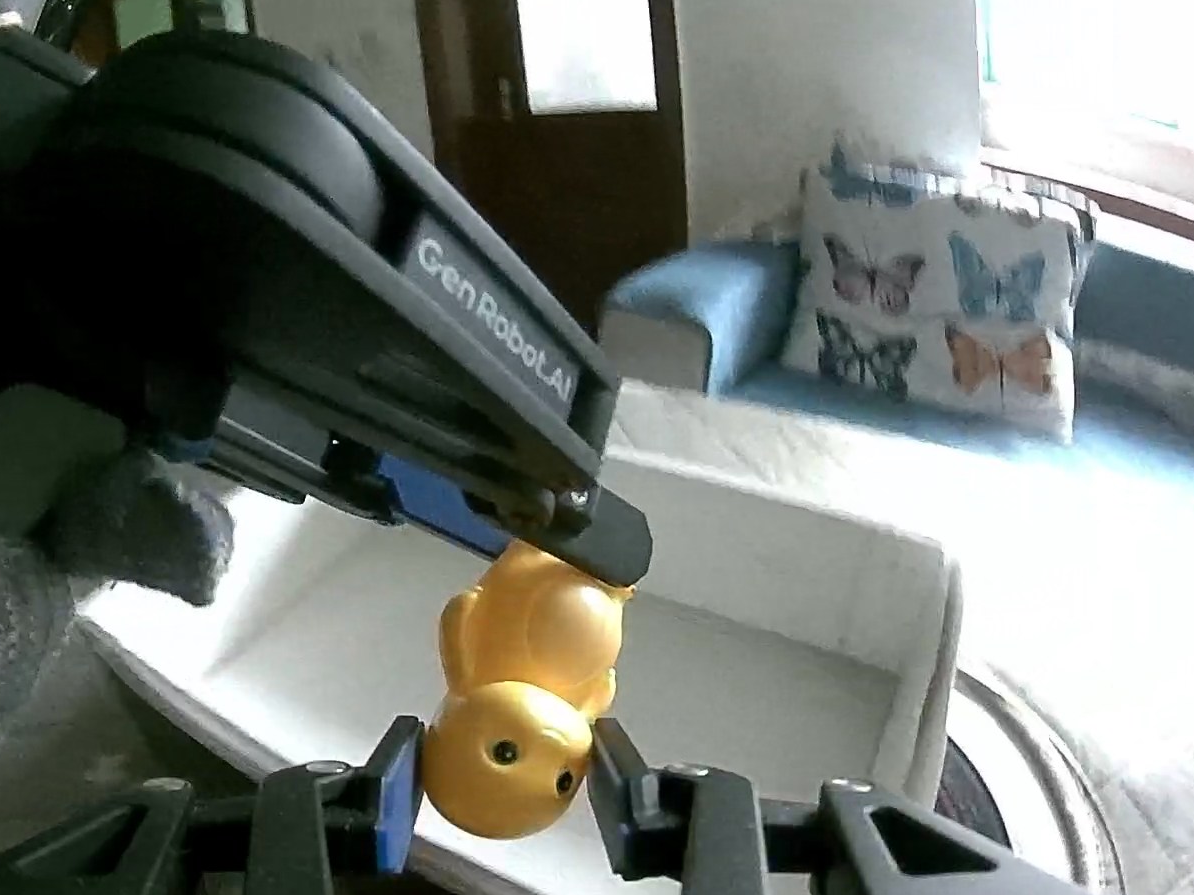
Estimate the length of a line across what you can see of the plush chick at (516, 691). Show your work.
True size ≈ 3.0 cm
Endpoints: (446, 679), (608, 708)
Apparent size = sqrt((608 - 446)^2 + (708 - 679)^2) = 165 px
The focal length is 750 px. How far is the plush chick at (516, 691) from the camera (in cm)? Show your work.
Depth = focal length * true size / apparent size = 750 * 3.0 / 165 = 13.6 cm
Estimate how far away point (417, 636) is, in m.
0.312
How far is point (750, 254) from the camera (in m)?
1.335
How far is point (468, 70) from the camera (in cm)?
200.3
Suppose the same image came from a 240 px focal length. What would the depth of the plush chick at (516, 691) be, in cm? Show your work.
Depth = focal length * true size / apparent size = 240 * 3.0 / 165 = 4.4 cm
